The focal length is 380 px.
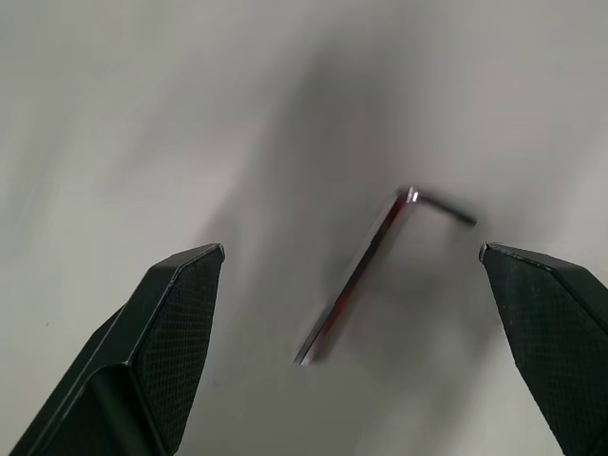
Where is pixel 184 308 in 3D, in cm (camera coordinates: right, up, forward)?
(-2.3, -1.6, 7.4)

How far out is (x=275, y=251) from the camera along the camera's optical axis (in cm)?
13.2

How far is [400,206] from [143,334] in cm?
9.2

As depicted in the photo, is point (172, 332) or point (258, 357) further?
point (258, 357)

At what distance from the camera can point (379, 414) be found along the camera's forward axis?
112 mm

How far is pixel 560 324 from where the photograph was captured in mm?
70

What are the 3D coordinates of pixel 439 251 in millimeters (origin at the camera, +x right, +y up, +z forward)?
(45, -8, 120)

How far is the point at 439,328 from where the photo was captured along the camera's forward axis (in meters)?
0.114

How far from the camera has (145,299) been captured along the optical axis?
0.220ft

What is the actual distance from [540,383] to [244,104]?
5.08 inches

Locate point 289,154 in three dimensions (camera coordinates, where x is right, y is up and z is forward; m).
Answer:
(-0.004, 0.027, 0.140)

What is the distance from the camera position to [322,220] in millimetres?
131

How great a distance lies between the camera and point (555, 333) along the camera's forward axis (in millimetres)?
71

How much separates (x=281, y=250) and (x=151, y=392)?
0.245ft

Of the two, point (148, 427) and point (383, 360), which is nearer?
point (148, 427)

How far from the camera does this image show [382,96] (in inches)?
5.41

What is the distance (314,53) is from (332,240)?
0.075 metres

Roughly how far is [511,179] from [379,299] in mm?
58

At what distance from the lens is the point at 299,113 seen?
5.63 inches

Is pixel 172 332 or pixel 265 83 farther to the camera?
pixel 265 83

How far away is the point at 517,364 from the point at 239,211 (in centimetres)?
9.6
